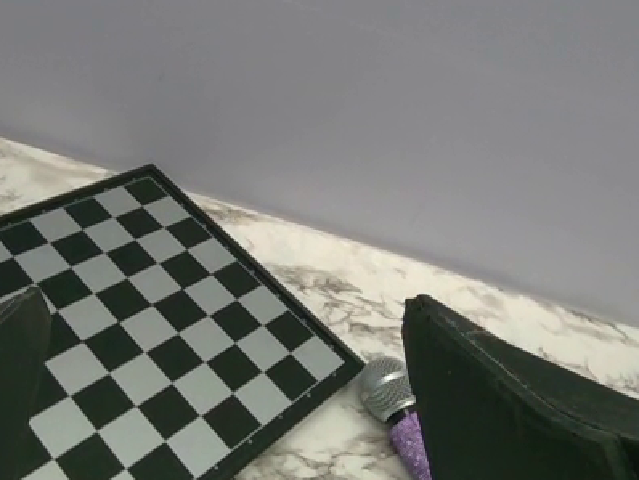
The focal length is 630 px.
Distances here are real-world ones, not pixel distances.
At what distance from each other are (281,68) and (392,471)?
0.38 metres

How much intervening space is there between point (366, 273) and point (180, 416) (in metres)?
0.29

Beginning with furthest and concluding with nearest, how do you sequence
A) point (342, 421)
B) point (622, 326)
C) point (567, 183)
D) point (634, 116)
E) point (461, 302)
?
point (622, 326) > point (461, 302) > point (567, 183) > point (634, 116) > point (342, 421)

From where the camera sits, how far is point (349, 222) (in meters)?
0.72

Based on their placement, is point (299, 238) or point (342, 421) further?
point (299, 238)

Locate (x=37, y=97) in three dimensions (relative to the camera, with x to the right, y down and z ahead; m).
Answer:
(-0.300, -0.152, 0.638)

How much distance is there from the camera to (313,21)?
579 mm

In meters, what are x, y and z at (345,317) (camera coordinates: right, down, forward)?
(0.025, 0.077, 0.641)

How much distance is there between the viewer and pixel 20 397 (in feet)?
0.41

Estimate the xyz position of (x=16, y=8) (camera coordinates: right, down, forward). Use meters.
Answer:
(-0.294, -0.225, 0.578)

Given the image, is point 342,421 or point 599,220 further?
point 599,220

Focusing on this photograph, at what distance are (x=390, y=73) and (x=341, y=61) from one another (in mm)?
49

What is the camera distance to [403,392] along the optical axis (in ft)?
1.76

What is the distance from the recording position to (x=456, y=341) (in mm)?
117

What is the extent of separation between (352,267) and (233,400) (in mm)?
244

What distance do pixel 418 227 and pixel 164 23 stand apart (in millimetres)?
349

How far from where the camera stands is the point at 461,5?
0.56m

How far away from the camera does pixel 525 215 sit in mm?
705

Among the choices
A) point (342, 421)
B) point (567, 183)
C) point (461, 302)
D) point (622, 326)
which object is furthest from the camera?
point (622, 326)

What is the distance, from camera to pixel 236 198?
709 mm

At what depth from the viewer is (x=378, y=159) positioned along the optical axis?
670mm

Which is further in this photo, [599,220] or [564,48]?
[599,220]

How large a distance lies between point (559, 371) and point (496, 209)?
0.62 metres
